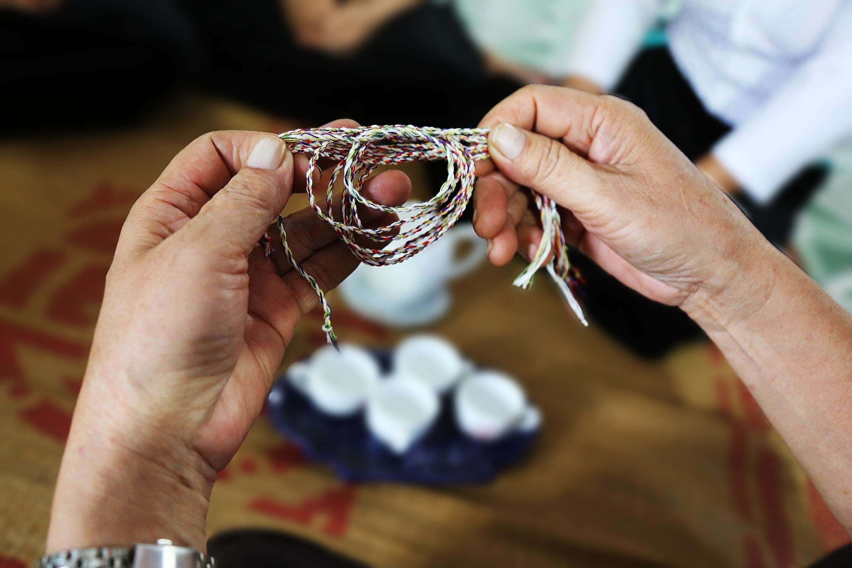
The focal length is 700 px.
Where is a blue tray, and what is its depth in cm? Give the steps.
Pixel: (379, 459)
Opposite edges: (272, 421), (517, 462)
Apparent span = √((517 - 272)² + (462 - 421)²) = 248 px
Actual span ≈ 25.0 cm
Depth = focal length × actual span / apparent span = 700 × 25.0 / 248 = 70.6 cm
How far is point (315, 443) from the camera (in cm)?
69.3
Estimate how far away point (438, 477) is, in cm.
68.7
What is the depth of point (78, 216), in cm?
86.8
